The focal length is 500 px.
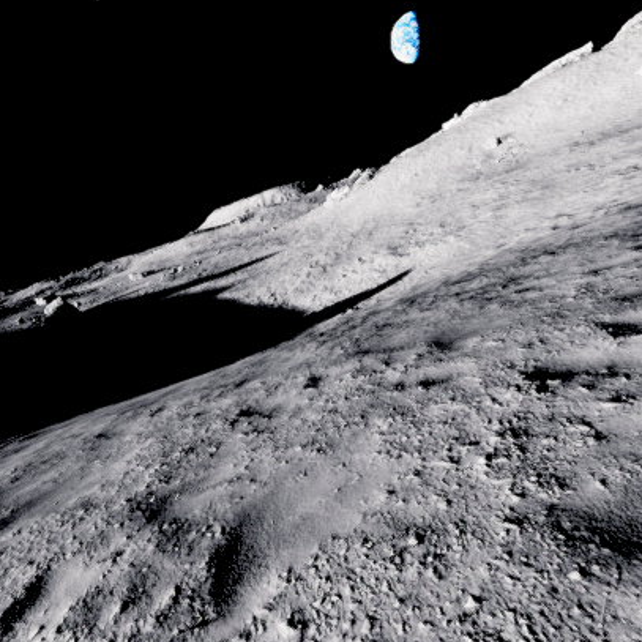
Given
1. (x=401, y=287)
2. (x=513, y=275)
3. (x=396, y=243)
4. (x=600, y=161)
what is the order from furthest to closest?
(x=396, y=243), (x=600, y=161), (x=401, y=287), (x=513, y=275)

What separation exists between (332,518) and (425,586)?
1081 millimetres

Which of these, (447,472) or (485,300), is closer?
(447,472)

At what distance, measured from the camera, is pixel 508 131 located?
6637 centimetres

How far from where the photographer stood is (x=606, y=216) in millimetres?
14790

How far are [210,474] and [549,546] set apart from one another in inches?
143

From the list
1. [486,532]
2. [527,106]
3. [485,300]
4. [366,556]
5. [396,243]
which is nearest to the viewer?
[486,532]

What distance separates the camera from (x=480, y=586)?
8.63ft

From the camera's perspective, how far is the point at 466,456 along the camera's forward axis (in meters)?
3.87

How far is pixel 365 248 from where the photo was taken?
52220 mm

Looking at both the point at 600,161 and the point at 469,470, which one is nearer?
the point at 469,470

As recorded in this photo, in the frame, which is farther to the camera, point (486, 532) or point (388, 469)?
point (388, 469)

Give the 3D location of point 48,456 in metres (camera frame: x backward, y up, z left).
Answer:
(-9.46, -2.37, 4.85)

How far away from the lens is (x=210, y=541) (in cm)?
408

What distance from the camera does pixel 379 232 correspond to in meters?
56.4

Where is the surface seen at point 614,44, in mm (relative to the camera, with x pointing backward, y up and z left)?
(-67780, 39790, -42230)

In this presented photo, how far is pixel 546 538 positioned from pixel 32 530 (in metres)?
5.35

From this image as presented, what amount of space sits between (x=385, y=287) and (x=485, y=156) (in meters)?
39.3

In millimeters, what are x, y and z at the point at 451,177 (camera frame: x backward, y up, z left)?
(-65593, 19422, -17621)

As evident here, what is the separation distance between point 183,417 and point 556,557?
6827 millimetres

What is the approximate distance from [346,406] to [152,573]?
8.77 feet

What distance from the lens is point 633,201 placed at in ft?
51.8

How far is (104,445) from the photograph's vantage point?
8.80 metres
